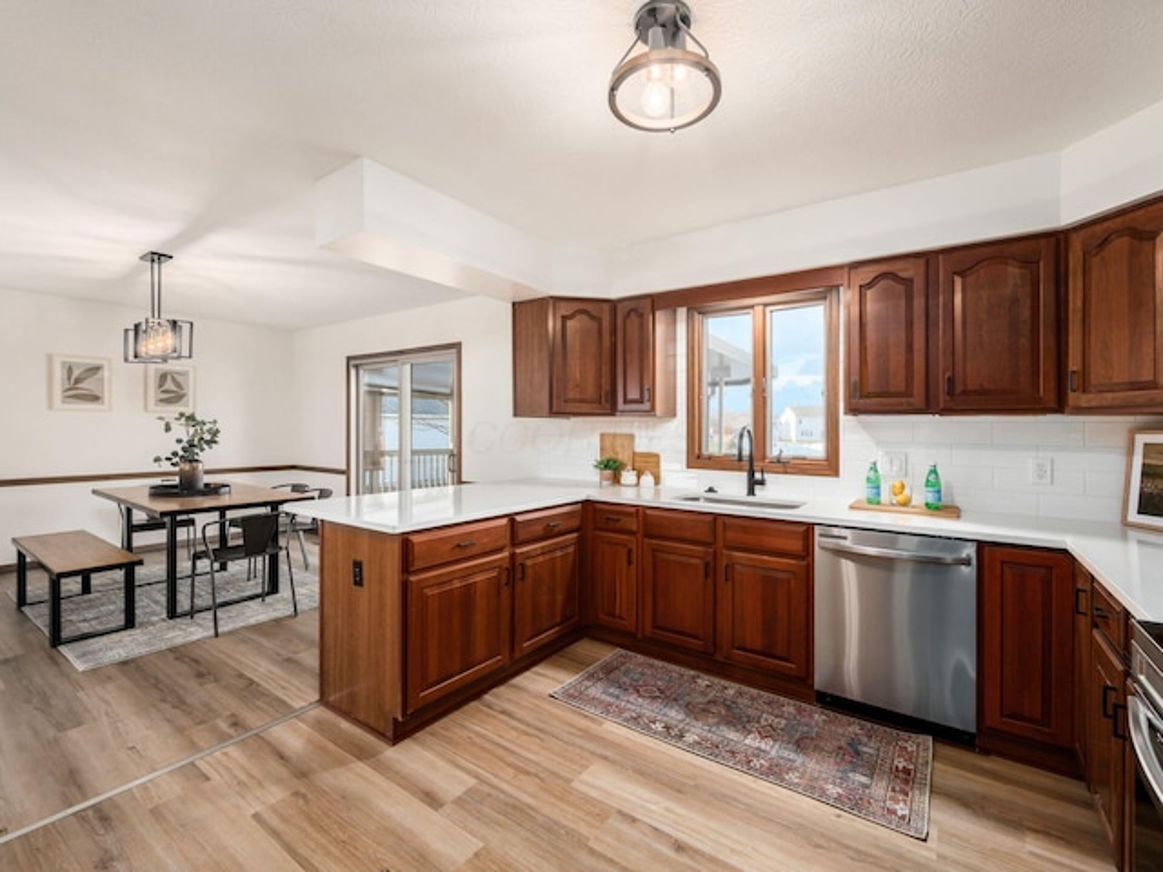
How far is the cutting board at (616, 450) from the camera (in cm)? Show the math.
Edge pixels: (598, 449), (635, 449)
Real size ≈ 25.8 cm
Size in the image = 635 - 598 = 37 px
Focal length ≈ 550 px
Depth = focal length · real size / size in the image = 550 · 25.8 / 37 = 383.5 cm
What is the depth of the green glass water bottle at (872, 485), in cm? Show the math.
Edge pixels: (872, 460), (872, 505)
Real size ≈ 23.1 cm
Size in the image = 505 - 460 = 45 px
Depth = focal length · real size / size in the image = 550 · 23.1 / 45 = 282.3 cm
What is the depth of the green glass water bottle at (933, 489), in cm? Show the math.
Edge pixels: (933, 463), (933, 510)
Real size ≈ 23.2 cm
Size in the image = 510 - 463 = 47 px
Depth = focal length · real size / size in the image = 550 · 23.2 / 47 = 271.5 cm
